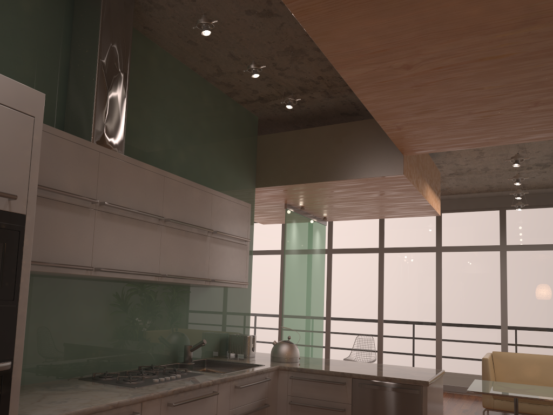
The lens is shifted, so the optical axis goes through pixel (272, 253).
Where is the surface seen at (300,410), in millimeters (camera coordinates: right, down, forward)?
(220, 1259, 3823)

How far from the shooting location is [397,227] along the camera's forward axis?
8764 millimetres

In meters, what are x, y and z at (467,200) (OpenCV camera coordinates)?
(3.35, -0.91, 8.20)

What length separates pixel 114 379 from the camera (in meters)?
2.97

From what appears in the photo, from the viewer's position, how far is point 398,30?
7.83 feet

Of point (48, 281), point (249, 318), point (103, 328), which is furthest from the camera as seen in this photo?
point (249, 318)

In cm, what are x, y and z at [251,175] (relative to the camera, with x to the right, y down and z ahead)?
(-23, -82, 501)

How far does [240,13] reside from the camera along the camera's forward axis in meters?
3.30

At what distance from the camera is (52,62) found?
9.52 ft

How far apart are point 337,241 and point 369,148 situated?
15.8ft

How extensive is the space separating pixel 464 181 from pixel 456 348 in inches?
111

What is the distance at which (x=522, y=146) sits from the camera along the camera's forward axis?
578 centimetres

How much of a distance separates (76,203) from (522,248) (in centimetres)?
729

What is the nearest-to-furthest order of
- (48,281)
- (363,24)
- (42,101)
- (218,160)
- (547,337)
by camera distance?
(42,101) < (363,24) < (48,281) < (218,160) < (547,337)

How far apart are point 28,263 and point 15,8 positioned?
166 cm

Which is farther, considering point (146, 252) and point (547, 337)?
point (547, 337)

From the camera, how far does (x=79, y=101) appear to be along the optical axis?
288 centimetres

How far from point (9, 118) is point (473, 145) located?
3.49 metres

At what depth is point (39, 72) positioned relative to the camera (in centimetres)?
282

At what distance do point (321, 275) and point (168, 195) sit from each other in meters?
3.87

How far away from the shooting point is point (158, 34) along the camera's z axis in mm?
3599

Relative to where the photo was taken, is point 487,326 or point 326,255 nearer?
point 487,326

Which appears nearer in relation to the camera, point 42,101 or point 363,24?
point 42,101
